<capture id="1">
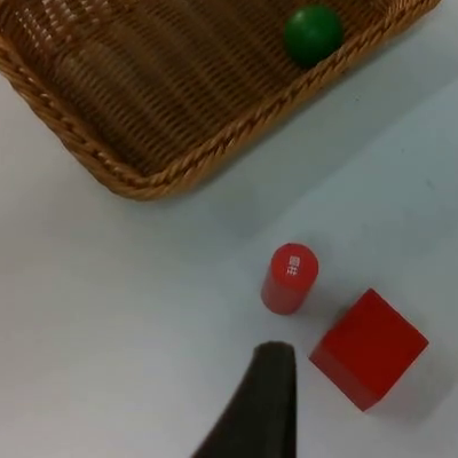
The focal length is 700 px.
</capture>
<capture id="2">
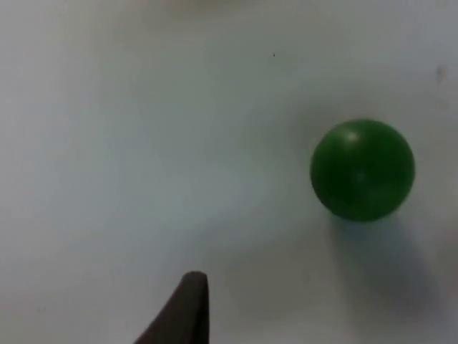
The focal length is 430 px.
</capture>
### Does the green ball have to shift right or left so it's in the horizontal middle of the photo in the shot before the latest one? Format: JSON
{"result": "left"}

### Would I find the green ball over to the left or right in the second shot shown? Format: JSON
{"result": "right"}

